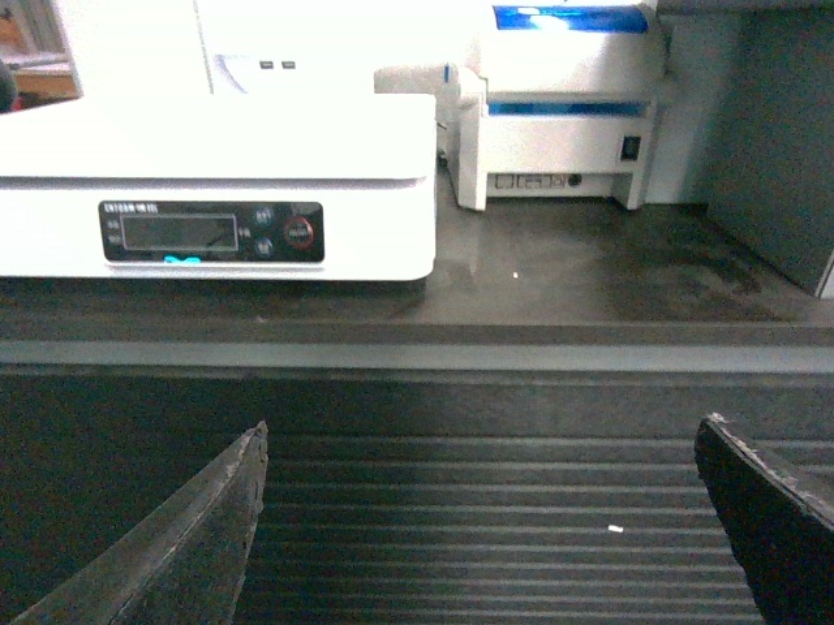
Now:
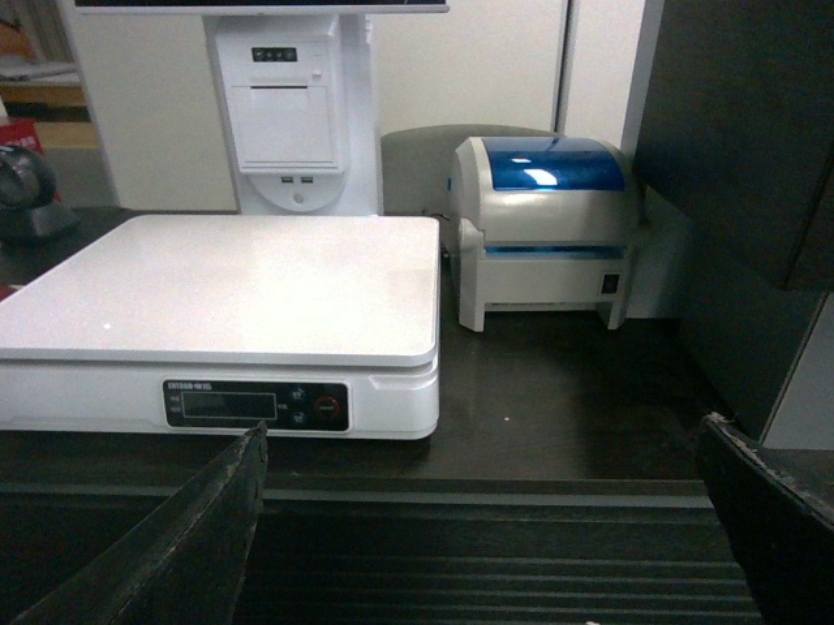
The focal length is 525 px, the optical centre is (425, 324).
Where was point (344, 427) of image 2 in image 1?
[319, 258]
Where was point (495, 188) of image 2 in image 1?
[499, 27]
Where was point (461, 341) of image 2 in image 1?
[462, 221]
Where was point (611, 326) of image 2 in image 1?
[630, 204]
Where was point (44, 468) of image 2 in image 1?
out of view
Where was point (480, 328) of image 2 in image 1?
[482, 205]
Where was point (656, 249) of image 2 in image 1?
[682, 108]
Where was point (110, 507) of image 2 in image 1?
[40, 369]
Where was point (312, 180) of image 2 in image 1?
[294, 65]
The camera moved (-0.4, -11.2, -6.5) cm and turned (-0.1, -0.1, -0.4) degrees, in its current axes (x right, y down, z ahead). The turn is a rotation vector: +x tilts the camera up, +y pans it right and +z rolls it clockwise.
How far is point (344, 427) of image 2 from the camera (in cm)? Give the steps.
In image 1: (319, 258)
Lens distortion: small
Corrected for the turn = (319, 258) rotated by (0.1, 0.1, 0.4) degrees = (320, 256)
Shift in y = 256 - 427 = -171 px
Pixels from centre = 256 - 324 = -68 px
Depth = (focal length · move down - pixels from centre · move ahead) / shift = (525 · (-11.2) - (-68) · (-6.5)) / (-171) = (-5880 - 442) / (-171) = -6322 / (-171) = 37.0 cm
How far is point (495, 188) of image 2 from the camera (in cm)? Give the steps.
In image 1: (499, 27)
Lens distortion: small
Corrected for the turn = (499, 27) rotated by (0.1, 0.1, 0.4) degrees = (502, 26)
Shift in y = 26 - 188 = -162 px
Pixels from centre = 26 - 324 = -298 px
Depth = (focal length · move down - pixels from centre · move ahead) / shift = (525 · (-11.2) - (-298) · (-6.5)) / (-162) = (-5880 - 1937) / (-162) = -7817 / (-162) = 48.3 cm
